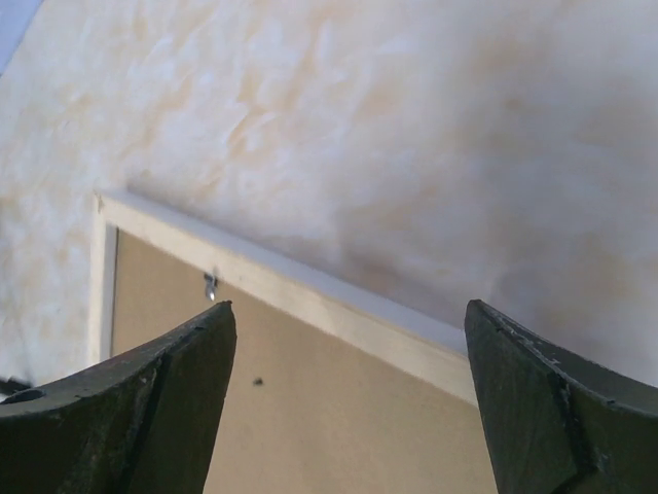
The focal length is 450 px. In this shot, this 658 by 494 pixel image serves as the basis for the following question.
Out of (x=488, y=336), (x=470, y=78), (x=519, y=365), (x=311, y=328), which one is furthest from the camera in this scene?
(x=311, y=328)

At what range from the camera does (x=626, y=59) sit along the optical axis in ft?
0.41

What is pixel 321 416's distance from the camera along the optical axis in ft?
0.69

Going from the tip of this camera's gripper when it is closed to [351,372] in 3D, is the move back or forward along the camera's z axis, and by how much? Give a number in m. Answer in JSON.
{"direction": "forward", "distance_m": 0.048}

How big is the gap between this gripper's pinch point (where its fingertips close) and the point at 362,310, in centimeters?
3.9

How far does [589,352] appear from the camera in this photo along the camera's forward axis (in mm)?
139

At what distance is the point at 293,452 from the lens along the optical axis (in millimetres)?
222

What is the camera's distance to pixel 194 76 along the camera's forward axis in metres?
0.24

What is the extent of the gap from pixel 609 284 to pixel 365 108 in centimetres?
11.0

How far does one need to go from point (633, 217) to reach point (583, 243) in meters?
0.02

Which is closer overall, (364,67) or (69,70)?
(364,67)

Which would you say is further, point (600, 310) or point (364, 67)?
point (364, 67)

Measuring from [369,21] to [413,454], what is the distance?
0.18 meters

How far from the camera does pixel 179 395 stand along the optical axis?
4.07 inches

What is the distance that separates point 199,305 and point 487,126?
0.18m

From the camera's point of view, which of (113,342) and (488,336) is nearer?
(488,336)

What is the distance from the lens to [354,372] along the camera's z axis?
19.6 centimetres

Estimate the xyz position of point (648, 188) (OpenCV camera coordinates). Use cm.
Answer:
(9.5, -1.7, 12.5)

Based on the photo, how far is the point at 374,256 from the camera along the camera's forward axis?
7.25 inches

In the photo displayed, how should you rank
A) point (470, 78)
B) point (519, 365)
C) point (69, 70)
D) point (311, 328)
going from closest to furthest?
point (519, 365)
point (470, 78)
point (311, 328)
point (69, 70)

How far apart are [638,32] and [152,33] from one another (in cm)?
24.0

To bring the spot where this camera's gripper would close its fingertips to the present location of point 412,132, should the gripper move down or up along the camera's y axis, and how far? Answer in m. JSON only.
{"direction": "up", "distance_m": 0.065}

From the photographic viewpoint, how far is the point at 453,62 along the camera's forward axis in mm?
156

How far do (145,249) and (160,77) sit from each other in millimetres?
101

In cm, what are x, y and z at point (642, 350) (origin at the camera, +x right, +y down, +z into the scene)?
(9.7, 3.2, 13.0)

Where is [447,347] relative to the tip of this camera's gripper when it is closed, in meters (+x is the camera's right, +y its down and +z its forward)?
(0.038, 0.017, 0.018)

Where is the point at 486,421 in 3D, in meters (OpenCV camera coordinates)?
(0.045, 0.049, 0.122)
